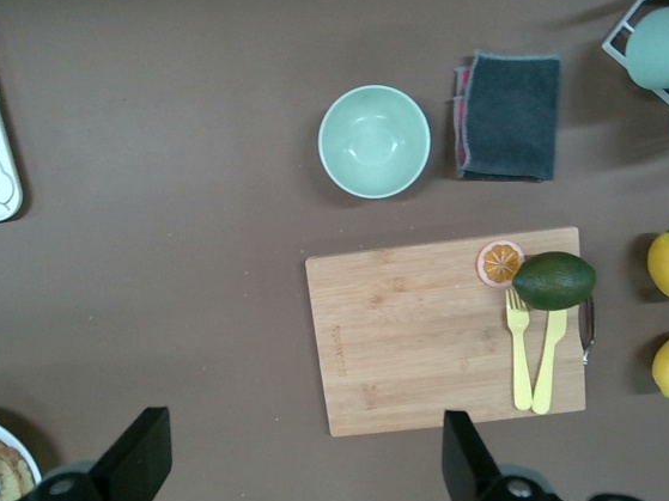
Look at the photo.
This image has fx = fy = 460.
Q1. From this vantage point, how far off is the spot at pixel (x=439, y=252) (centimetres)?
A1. 55.7 centimetres, roughly.

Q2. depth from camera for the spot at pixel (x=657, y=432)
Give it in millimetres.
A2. About 594 millimetres from the camera.

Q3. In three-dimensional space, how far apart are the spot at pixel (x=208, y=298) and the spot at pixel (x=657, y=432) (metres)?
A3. Estimated: 0.611 metres.

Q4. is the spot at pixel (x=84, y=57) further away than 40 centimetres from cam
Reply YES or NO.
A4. YES

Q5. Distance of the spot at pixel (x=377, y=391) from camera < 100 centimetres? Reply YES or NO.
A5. YES

